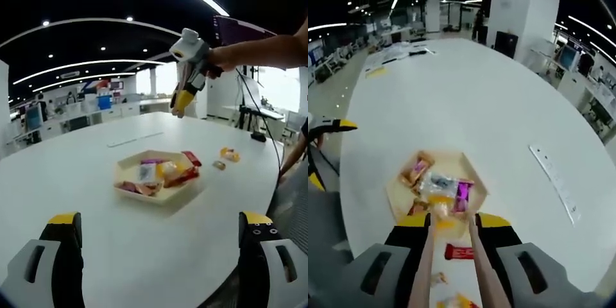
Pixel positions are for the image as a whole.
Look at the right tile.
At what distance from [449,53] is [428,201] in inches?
40.60

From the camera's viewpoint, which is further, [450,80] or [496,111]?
[450,80]

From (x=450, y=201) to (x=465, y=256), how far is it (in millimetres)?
126

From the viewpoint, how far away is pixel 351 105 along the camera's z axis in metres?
0.46

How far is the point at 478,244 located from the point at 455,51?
1197 millimetres

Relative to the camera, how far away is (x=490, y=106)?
484 millimetres

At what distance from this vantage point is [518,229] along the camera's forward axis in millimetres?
266

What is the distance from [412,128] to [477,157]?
0.704 ft

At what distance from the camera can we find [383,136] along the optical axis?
37.3cm

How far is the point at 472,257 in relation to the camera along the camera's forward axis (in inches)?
8.61

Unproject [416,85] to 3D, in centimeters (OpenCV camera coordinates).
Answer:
(-20.3, -31.0, 53.4)

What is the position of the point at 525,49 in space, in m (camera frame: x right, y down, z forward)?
(1.246, -1.977, 1.790)

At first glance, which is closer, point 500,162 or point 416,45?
point 500,162

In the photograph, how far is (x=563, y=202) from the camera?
0.30 m

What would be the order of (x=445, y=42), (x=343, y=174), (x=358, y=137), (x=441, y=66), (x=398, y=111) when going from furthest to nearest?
(x=445, y=42), (x=441, y=66), (x=398, y=111), (x=358, y=137), (x=343, y=174)

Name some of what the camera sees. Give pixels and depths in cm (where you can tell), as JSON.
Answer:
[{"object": "yellow snack", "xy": [443, 208], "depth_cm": 25.8}, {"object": "flat strip", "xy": [556, 182], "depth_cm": 33.5}, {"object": "cream tray", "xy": [472, 169], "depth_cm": 30.6}, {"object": "red packet", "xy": [459, 251], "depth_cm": 22.5}, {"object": "grey mesh chair", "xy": [309, 212]}]

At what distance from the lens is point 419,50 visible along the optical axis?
83.3cm

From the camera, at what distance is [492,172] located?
1.117 ft
